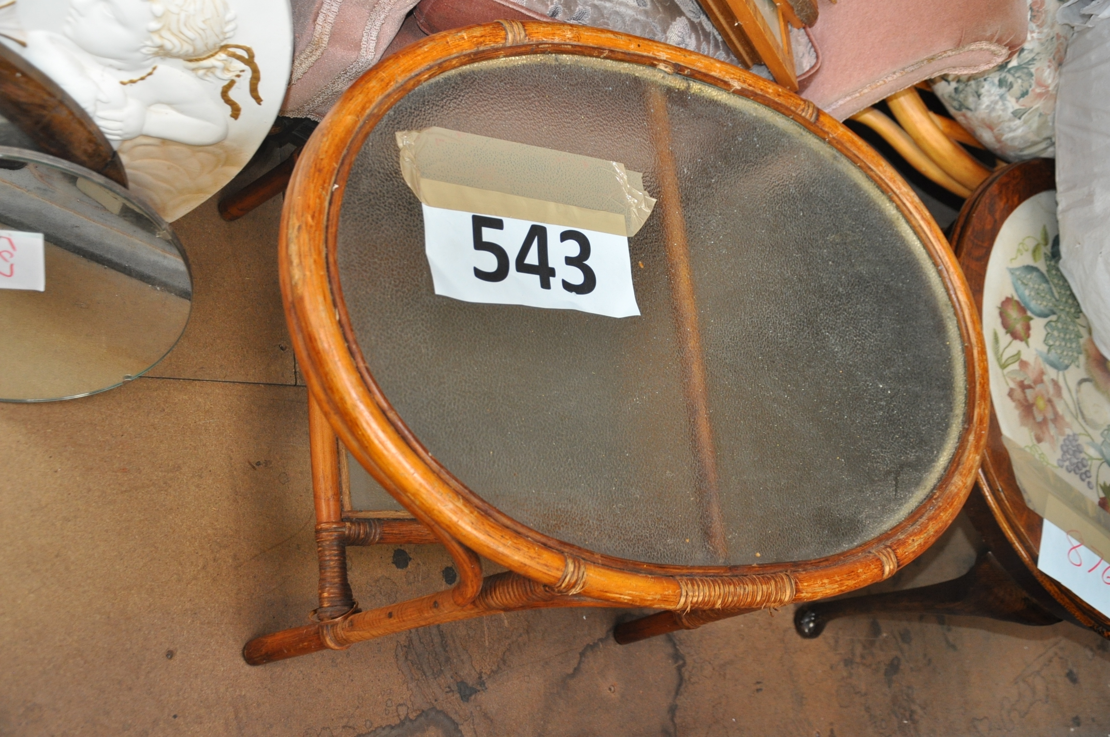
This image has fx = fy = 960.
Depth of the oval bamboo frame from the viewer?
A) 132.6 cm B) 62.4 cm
B
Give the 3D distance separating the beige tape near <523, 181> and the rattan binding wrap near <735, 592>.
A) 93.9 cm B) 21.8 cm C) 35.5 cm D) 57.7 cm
C
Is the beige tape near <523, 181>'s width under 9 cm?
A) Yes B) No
A
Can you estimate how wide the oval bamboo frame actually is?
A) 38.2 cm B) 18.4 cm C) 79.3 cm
A
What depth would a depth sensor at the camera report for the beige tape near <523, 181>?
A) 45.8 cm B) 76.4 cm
B
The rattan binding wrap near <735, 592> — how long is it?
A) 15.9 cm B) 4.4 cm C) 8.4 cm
C
